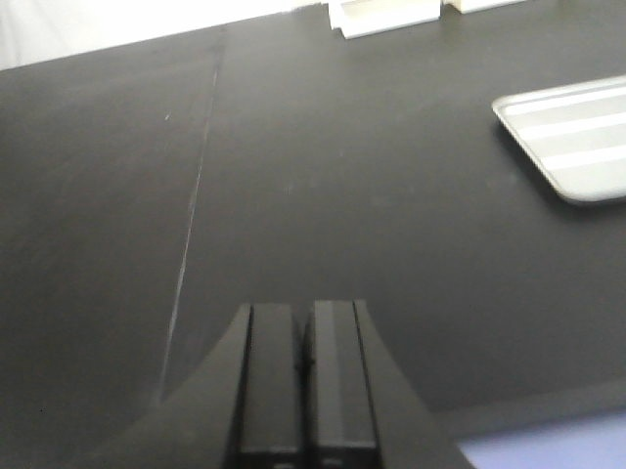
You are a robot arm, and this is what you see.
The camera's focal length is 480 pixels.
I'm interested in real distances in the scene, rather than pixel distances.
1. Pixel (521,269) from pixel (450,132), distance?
approx. 0.164 m
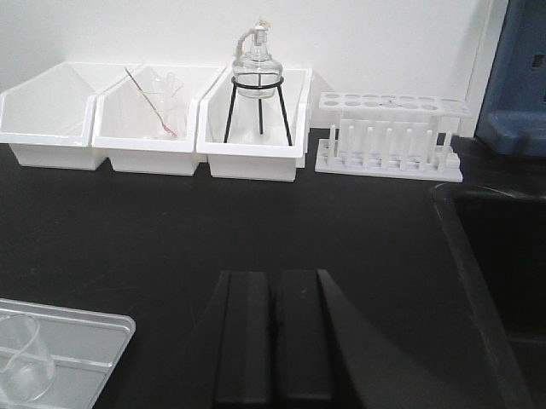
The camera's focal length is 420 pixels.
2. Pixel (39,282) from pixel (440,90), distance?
approx. 0.670 m
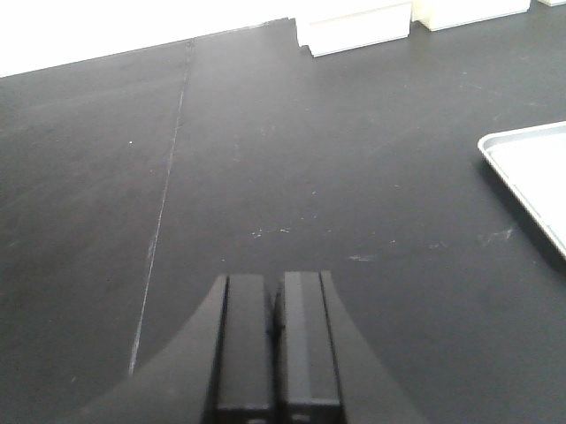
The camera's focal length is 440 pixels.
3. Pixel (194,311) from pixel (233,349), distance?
approx. 0.203 m
